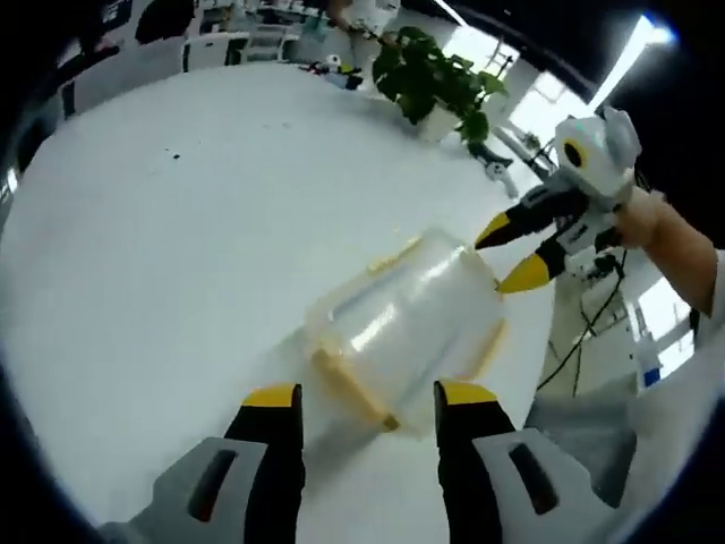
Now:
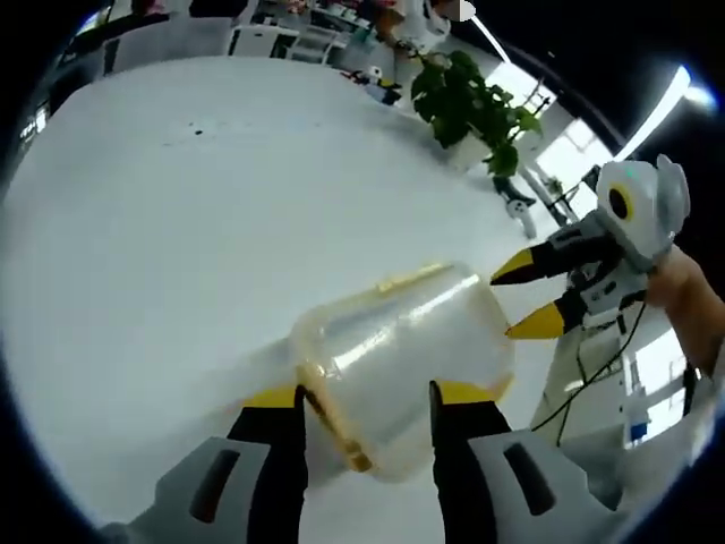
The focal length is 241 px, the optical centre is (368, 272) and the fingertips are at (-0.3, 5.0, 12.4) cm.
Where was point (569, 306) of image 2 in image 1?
[549, 254]
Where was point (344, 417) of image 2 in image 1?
[365, 388]
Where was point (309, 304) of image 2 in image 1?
[314, 293]
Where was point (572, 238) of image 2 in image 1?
[542, 195]
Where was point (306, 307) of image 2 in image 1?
[313, 297]
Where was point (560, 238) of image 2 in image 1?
[531, 197]
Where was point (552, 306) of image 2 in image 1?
[534, 256]
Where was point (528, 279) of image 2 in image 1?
[508, 239]
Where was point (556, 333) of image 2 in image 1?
[543, 281]
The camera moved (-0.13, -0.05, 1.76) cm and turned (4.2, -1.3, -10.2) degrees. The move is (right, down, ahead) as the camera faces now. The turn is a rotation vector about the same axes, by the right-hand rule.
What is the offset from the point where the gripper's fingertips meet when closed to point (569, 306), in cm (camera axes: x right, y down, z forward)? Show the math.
Same point in image 1: (549, 254)
Lens distortion: too large to triangulate
Depth by eye ≈ 13.2 cm
Right of the camera ≈ 15.0 cm
Down from the camera ≈ 2.6 cm
From the fingertips = (right, down, depth) - fingertips = (15.0, 2.6, 13.2) - (-0.3, 5.0, 12.4) = (15.3, -2.4, 0.8) cm
Is that point where the fingertips would close? no
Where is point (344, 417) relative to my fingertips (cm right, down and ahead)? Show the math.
Same point in image 1: (365, 388)
Lens distortion: too large to triangulate
Depth by eye ≈ 9.5 cm
Right of the camera ≈ -1.1 cm
Down from the camera ≈ 6.6 cm
From the fingertips = (right, down, depth) - fingertips = (-1.1, 6.6, 9.5) - (-0.3, 5.0, 12.4) = (-0.8, 1.6, -2.9) cm
Is that point where the fingertips would close? maybe
